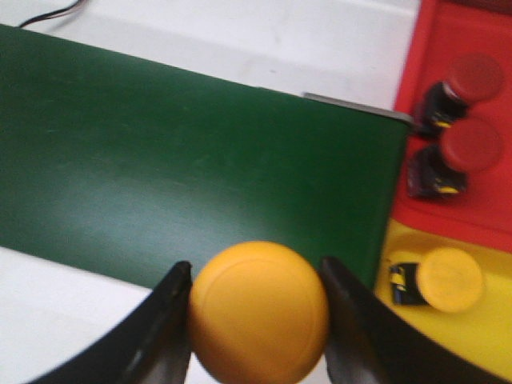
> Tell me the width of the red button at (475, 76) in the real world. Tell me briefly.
Best guess: 3.5 cm.
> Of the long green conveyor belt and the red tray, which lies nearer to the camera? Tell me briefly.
Closer: the long green conveyor belt
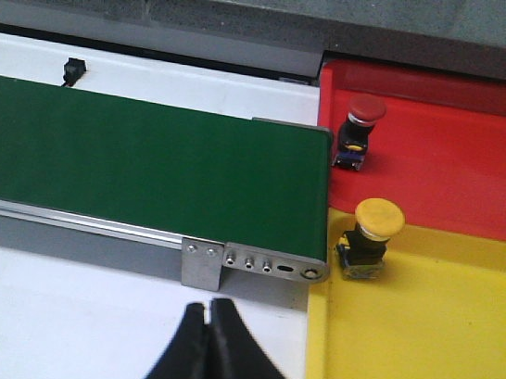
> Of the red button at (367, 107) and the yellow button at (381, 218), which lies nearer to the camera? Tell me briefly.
Closer: the yellow button
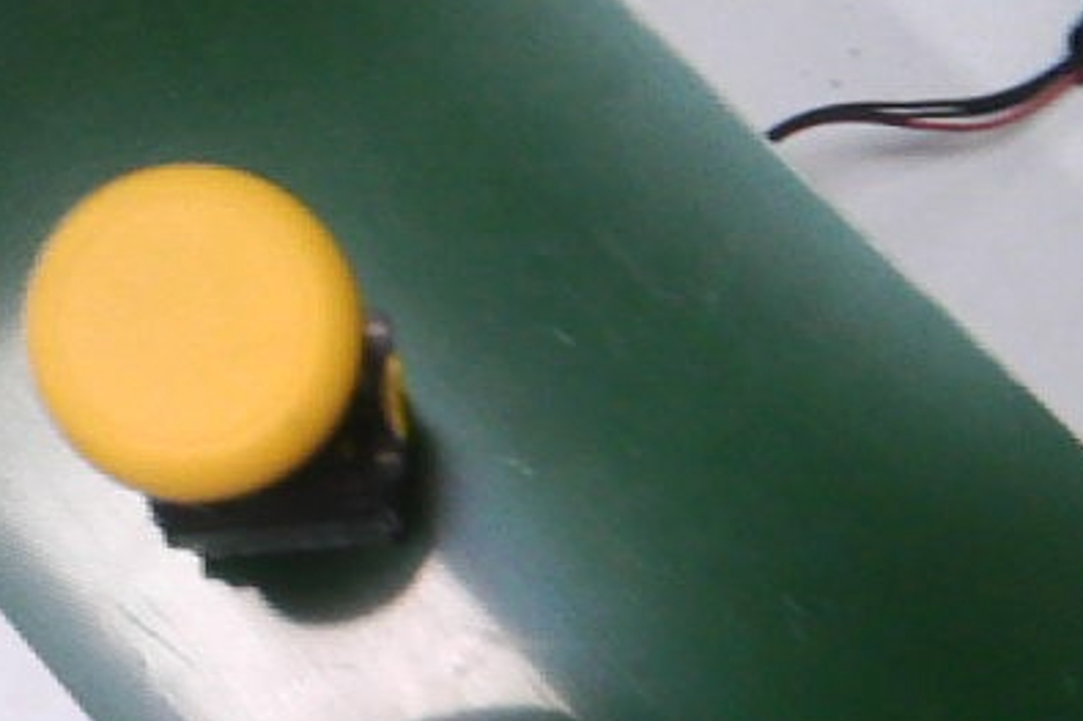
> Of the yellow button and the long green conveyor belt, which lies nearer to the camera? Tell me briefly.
Closer: the yellow button
